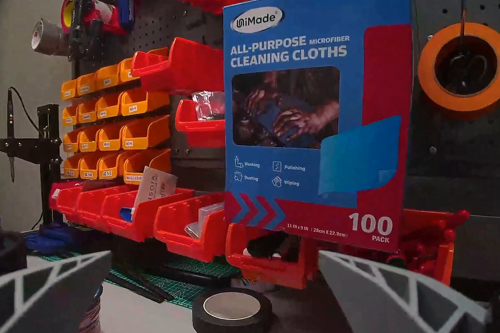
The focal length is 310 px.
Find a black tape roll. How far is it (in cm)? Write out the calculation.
Pixel: (227, 316)
Edges: (192, 316), (271, 316)
Size in the image = 271 - 192 = 79 px
True size ≈ 10.4 cm
Distance = focal length × true size / size in the image = 310 × 10.4 / 79 = 40.8 cm
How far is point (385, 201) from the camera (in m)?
0.257
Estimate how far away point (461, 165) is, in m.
0.370
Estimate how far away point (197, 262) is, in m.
0.658
